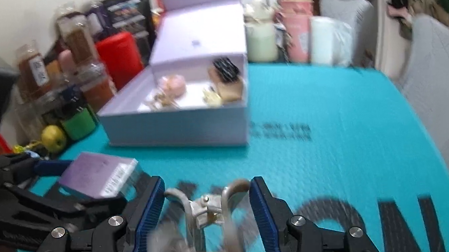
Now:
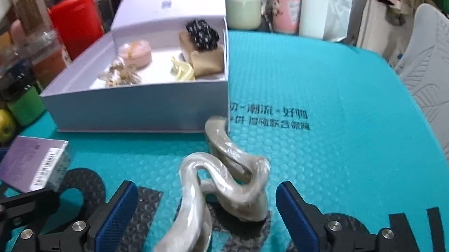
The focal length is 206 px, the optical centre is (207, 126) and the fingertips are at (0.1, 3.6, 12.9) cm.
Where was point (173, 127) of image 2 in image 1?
[205, 142]
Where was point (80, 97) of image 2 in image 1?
[130, 118]
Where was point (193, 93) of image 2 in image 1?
[220, 115]
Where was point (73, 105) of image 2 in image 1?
[123, 124]
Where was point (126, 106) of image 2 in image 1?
[169, 125]
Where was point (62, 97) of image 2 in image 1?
[114, 118]
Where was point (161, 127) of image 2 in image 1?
[195, 142]
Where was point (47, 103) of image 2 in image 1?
[100, 122]
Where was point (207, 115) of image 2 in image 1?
[230, 132]
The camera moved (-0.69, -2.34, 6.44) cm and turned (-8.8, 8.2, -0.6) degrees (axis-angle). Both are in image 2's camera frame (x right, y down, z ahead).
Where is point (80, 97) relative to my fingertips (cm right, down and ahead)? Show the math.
Match in image 1: (130, 118)
Lens distortion: too large to triangulate
Depth by eye ≈ 18.2 cm
Right of the camera ≈ -13.0 cm
Down from the camera ≈ -3.0 cm
Offset = (right, down, depth) − fingertips = (-13.0, -3.0, 18.2) − (0.1, 3.6, 12.9) = (-13.1, -6.6, 5.3) cm
If I closed now, would that point be between the fingertips? no
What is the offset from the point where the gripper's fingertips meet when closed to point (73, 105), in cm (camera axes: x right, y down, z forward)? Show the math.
Match in image 1: (123, 124)
Lens distortion: too large to triangulate
Depth by eye ≈ 18.9 cm
Right of the camera ≈ -14.6 cm
Down from the camera ≈ -2.3 cm
Offset = (right, down, depth) − fingertips = (-14.6, -2.3, 18.9) − (0.1, 3.6, 12.9) = (-14.7, -5.9, 6.0) cm
If I closed now, would that point be between the fingertips? no
